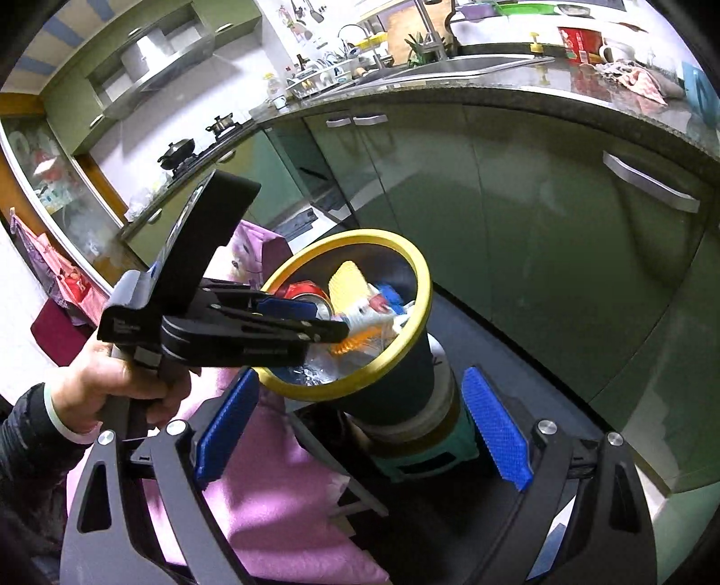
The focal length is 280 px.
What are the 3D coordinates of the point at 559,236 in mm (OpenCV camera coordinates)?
(346, -104, 371)

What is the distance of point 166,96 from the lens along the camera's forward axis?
140.5 centimetres

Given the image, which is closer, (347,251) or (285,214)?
(347,251)

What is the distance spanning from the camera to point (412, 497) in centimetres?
65.0

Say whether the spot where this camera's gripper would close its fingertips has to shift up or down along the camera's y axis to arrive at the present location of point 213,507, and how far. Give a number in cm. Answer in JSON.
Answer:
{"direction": "down", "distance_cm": 12.7}

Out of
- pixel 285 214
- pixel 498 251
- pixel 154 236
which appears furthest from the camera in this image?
pixel 285 214

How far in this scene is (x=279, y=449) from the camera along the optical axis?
9.61 inches

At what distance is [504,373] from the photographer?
0.772m

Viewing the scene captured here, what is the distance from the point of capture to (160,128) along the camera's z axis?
5.019 ft

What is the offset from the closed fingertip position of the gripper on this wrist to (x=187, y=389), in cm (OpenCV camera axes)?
(-12.5, 3.2, 3.9)

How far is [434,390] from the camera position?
0.439 metres

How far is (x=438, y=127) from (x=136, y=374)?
0.576m

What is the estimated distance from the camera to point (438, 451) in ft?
1.613

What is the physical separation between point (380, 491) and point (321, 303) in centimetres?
71.8

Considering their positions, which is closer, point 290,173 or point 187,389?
point 187,389

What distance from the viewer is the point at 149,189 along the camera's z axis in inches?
63.97

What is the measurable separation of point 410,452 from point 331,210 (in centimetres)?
141.4

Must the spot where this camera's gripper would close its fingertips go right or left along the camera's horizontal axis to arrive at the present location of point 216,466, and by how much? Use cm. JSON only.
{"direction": "left", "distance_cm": 4.5}

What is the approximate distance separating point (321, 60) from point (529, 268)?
5.316 feet

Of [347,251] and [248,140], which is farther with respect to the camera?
[248,140]

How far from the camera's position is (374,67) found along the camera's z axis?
925 mm

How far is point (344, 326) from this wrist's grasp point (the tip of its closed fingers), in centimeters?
10.3

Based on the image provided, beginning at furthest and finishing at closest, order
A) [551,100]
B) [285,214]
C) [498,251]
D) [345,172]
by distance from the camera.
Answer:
[285,214] > [345,172] > [498,251] > [551,100]

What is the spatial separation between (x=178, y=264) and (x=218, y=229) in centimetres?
2.9

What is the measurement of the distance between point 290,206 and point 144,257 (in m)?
1.199

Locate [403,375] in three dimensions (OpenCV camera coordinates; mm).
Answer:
(50, 84, 287)

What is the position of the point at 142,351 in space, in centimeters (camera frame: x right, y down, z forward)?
(-12.8, 3.2, 12.7)
